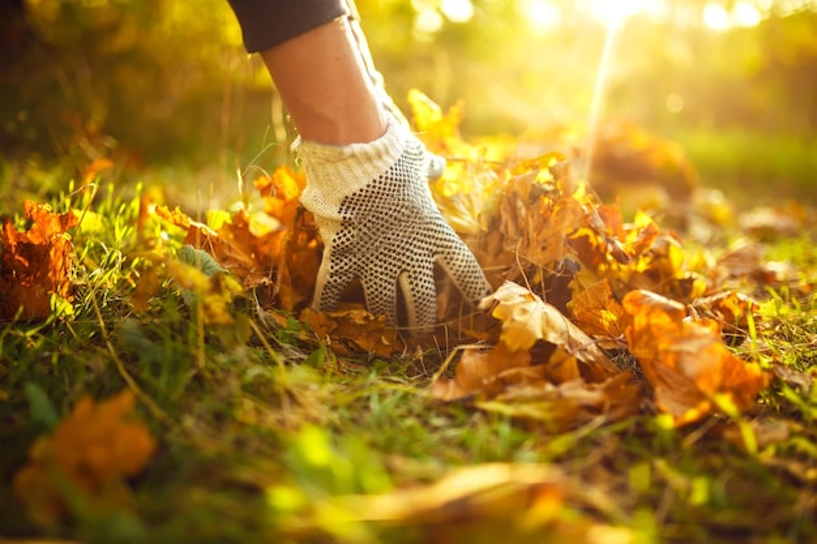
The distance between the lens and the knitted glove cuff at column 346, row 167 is seventy-four centimetres.
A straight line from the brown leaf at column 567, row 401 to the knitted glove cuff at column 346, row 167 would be twenty-seven centimetres long.
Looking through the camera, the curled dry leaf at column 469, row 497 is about forty-seven centimetres away.
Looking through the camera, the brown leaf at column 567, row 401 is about sixty-one centimetres away.
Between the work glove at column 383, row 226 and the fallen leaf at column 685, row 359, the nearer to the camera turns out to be the fallen leaf.
